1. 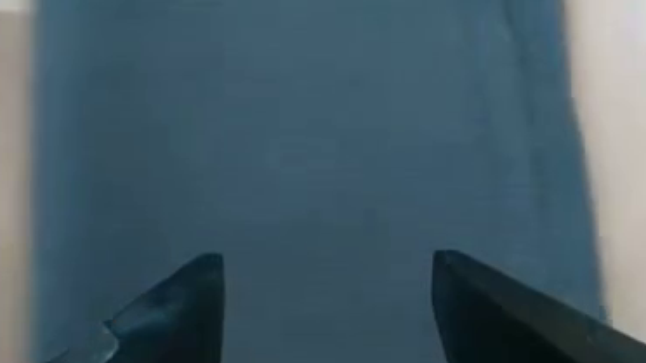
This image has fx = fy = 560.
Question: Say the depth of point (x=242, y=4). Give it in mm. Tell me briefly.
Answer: It's roughly 188 mm from the lens.

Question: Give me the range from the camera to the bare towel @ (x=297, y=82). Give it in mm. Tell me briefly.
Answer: About 188 mm from the camera.

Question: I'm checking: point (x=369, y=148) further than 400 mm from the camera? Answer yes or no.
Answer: no

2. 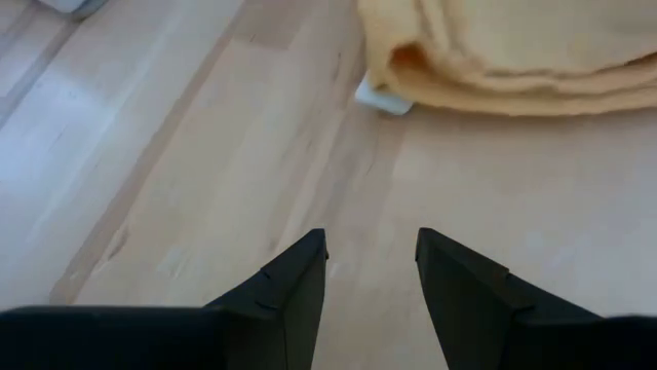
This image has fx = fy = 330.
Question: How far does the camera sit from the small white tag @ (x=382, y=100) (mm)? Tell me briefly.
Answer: Looks like 193 mm.

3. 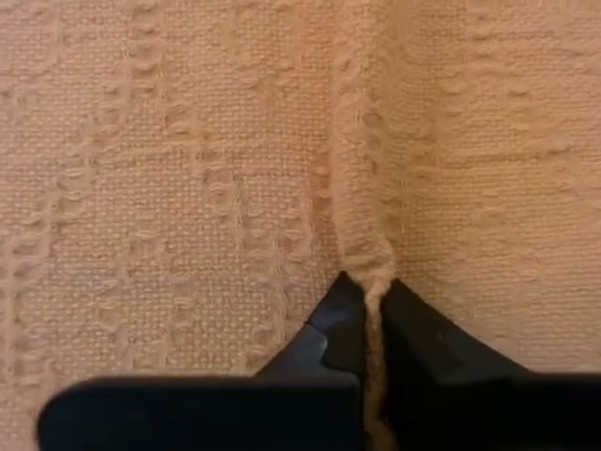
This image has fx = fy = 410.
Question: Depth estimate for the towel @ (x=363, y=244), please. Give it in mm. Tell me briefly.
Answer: It's 101 mm away.

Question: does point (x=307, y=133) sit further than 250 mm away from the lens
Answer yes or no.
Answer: no

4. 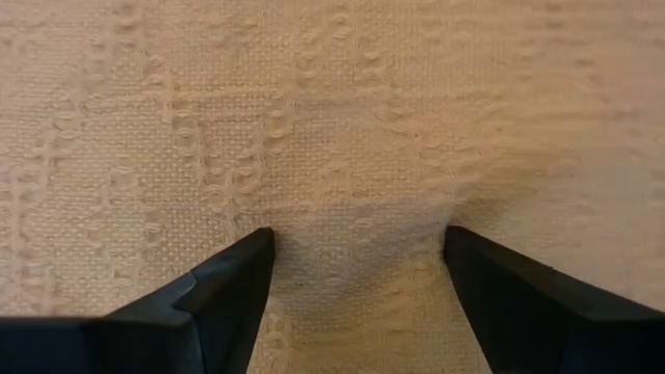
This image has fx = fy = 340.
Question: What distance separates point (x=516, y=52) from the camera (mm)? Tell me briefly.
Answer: 101 mm or so.

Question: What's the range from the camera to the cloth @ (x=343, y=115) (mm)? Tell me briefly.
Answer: Depth: 101 mm.

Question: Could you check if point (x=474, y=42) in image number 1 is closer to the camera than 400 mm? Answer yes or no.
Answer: yes

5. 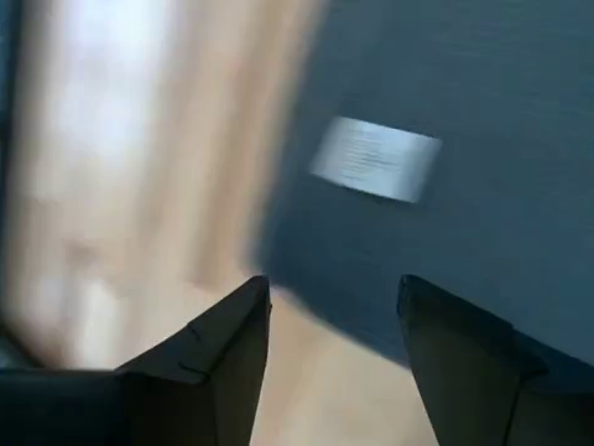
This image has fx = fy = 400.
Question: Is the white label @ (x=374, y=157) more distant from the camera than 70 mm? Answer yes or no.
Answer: yes

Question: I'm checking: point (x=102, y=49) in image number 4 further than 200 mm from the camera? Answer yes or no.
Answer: no

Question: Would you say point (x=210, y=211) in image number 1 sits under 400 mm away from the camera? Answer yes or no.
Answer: yes

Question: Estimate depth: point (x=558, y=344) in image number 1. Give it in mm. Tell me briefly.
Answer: Roughly 71 mm from the viewpoint.

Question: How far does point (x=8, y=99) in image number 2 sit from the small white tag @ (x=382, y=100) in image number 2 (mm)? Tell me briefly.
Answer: 249 mm or so.

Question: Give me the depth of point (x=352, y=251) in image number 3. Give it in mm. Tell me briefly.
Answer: About 101 mm from the camera.

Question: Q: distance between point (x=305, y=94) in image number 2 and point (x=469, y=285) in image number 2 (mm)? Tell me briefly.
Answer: roughly 161 mm

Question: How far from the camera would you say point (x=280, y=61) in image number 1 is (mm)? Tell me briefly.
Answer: 187 mm or so.

